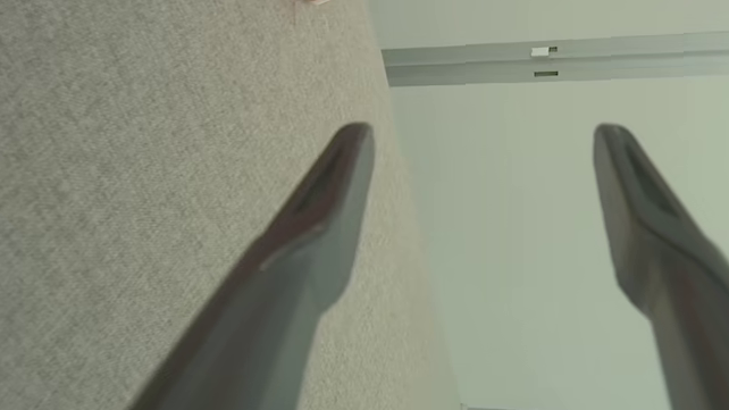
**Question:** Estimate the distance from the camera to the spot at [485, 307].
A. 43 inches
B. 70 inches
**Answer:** A

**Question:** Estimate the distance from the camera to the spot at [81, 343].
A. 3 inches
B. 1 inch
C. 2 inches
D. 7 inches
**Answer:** D

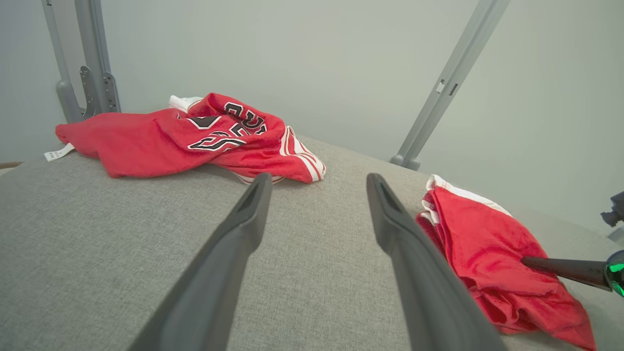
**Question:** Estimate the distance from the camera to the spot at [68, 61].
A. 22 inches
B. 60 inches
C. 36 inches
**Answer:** A

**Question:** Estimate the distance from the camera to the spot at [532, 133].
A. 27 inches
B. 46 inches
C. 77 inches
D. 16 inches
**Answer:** A

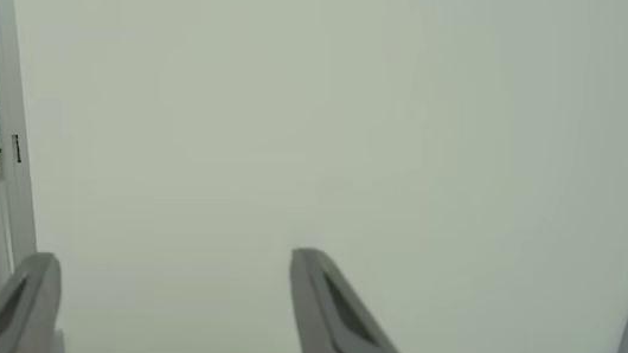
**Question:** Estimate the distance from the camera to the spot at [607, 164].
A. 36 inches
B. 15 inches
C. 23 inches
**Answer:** A

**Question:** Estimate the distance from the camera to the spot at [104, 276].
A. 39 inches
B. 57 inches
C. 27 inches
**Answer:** C

